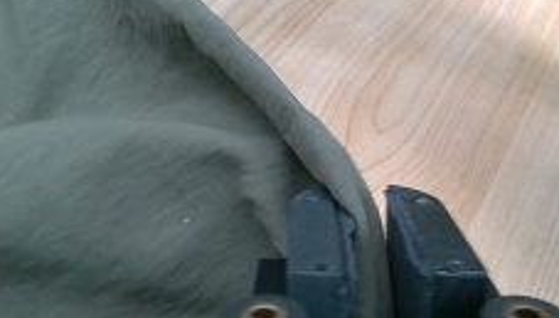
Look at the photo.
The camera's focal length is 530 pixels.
Let me know the depth of pixel 259,122.

~17.4 centimetres

What depth would a depth sensor at the camera report for pixel 55,20?

~18.5 centimetres

Measure pixel 48,198 to pixel 180,314, straight line.

~4.7 centimetres

